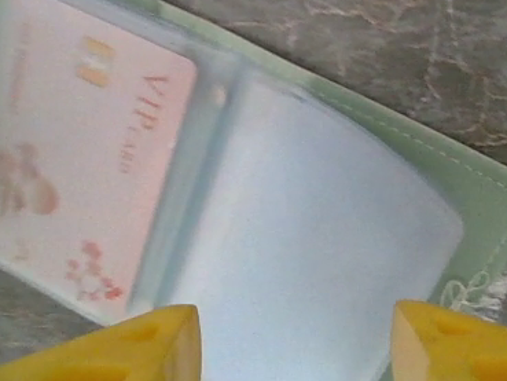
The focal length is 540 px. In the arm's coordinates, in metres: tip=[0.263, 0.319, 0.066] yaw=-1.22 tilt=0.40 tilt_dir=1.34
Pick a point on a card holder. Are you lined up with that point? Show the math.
Card holder: pixel (470, 190)
Going straight down, the gripper lands at: (352, 226)
Gap right in the image: about 0.027 m
Gap up in the image: about 0.012 m
Image right, in the arm's axes = (cos(yaw), sin(yaw)) = (cos(-1.22), sin(-1.22)) = (0.344, -0.939)
Image up, in the arm's axes = (-sin(yaw), cos(yaw)) = (0.939, 0.344)
Move = gap right * image right + gap up * image up = 0.027 * (0.344, -0.939) + 0.012 * (0.939, 0.344) = (0.021, -0.021) m
New position = tip + move = (0.263, 0.319) + (0.021, -0.021) = (0.284, 0.298) m
Distance to move = sqrt(0.021^2 + (-0.021)^2) = 0.030 m
Lined up (within 0.02 m)? 0.030 >= 0.02, so no
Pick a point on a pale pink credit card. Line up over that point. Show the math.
Pale pink credit card: pixel (81, 162)
Going straight down, the gripper lands at: (352, 226)
Gap right in the image: about -0.077 m
Gap up in the image: about 0.011 m
Image right, in the arm's axes = (cos(yaw), sin(yaw)) = (cos(-1.22), sin(-1.22)) = (0.344, -0.939)
Image up, in the arm's axes = (-sin(yaw), cos(yaw)) = (0.939, 0.344)
Move = gap right * image right + gap up * image up = -0.077 * (0.344, -0.939) + 0.011 * (0.939, 0.344) = (-0.016, 0.076) m
New position = tip + move = (0.263, 0.319) + (-0.016, 0.076) = (0.247, 0.395) m
Distance to move = sqrt((-0.016)^2 + 0.076^2) = 0.078 m
Already lined up (within 0.02 m)? 0.078 >= 0.02, so no
